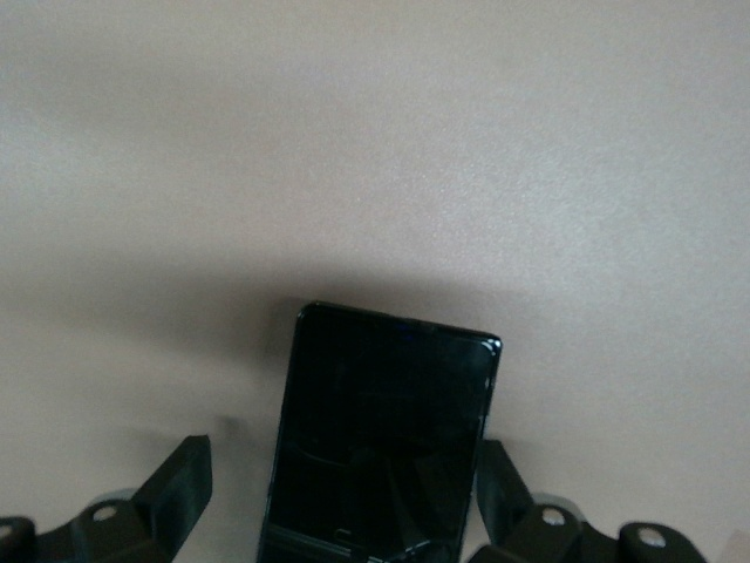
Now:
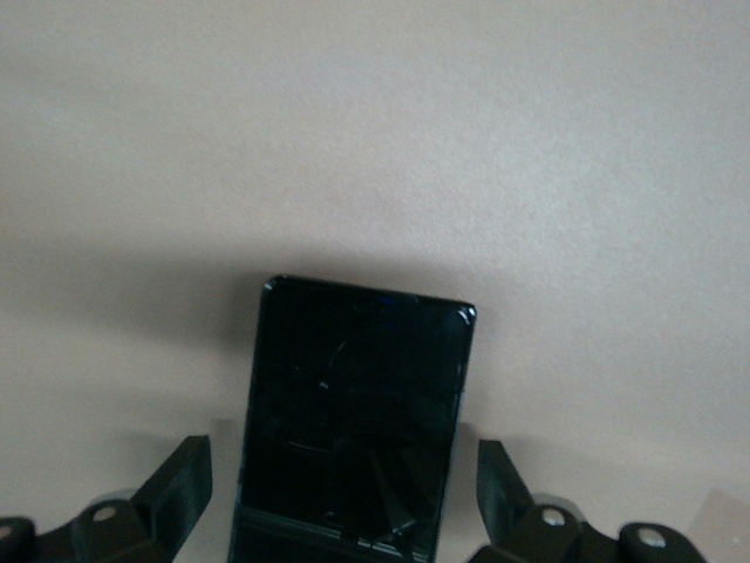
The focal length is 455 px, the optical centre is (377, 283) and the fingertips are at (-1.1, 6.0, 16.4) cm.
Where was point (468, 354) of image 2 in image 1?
[493, 385]
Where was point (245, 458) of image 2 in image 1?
[275, 472]
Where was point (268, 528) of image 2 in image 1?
[293, 544]
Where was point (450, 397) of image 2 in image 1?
[474, 425]
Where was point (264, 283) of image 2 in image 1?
[299, 310]
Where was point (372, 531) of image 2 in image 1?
[383, 550]
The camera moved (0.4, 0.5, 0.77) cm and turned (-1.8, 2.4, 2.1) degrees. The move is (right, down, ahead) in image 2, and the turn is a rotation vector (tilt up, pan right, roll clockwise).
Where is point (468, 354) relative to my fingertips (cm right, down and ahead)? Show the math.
In image 1: (493, 385)
Lens distortion: small
With the camera's turn undone = (493, 385) rotated by (1.8, -2.4, -2.1) degrees = (476, 365)
Parallax in y = 365 - 354 = 11 px
Pixels from centre = 365 - 283 = 82 px
Depth = (focal length · move down - pixels from centre · move ahead) / parallax = (455 · 0.5 - 82 · 0.77) / 11 = (227.5 - 63.14) / 11 = 164.36 / 11 = 14.9 cm
Right of the camera = (x - centre x) · depth / focal length = (468 - 377) · 14.9 / 455 = 3.0 cm
Down from the camera = (y - centre y) · depth / focal length = (354 - 283) · 14.9 / 455 = 2.3 cm
From the fingertips = (right, down, depth) - fingertips = (3.0, 2.3, 14.9) - (-1.1, 6.0, 16.4) = (4.1, -3.7, -1.5) cm
Between the fingers? no
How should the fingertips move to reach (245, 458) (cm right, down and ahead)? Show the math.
In image 1: (275, 472)
Lens distortion: small
With the camera's turn undone = (275, 472) rotated by (1.8, -2.4, -2.1) degrees = (263, 461)
Parallax in x = 263 - 245 = 18 px
Pixels from centre = 263 - 377 = -114 px
Depth = (focal length · move right - pixels from centre · move ahead) / parallax = (455 · 0.4 - (-114) · 0.77) / 18 = (182 - (-87.78)) / 18 = 269.78 / 18 = 15.0 cm
Right of the camera = (x - centre x) · depth / focal length = (245 - 377) · 15.0 / 455 = -4.4 cm
Down from the camera = (y - centre y) · depth / focal length = (458 - 283) · 15.0 / 455 = 5.8 cm
From the fingertips = (right, down, depth) - fingertips = (-4.4, 5.8, 15.0) - (-1.1, 6.0, 16.4) = (-3.3, -0.2, -1.4) cm
Between the fingers? maybe
